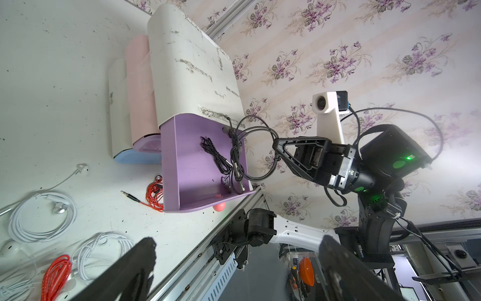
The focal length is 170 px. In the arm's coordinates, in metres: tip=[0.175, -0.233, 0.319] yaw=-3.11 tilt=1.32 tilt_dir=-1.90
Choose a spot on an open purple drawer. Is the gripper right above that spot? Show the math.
Open purple drawer: pixel (198, 167)
Spot straight below the gripper: (62, 270)
Offset right in the image ≈ 0.093 m
Offset up in the image ≈ 0.154 m
Image right, in the arm's axes = (cos(yaw), sin(yaw)) = (cos(-3.11), sin(-3.11)) = (-1.000, -0.032)
Image up, in the arm's axes = (-sin(yaw), cos(yaw)) = (0.032, -1.000)
Move = offset right × image right + offset up × image up = 0.093 × (-1.000, -0.032) + 0.154 × (0.032, -1.000) = (-0.088, -0.157) m
Goal = tip + move = (0.175, -0.233) + (-0.088, -0.157) = (0.087, -0.390) m
Distance to move = √((-0.088)² + (-0.157)²) = 0.180 m
Lined up (within 0.02 m)? 0.180 ≥ 0.02, so no
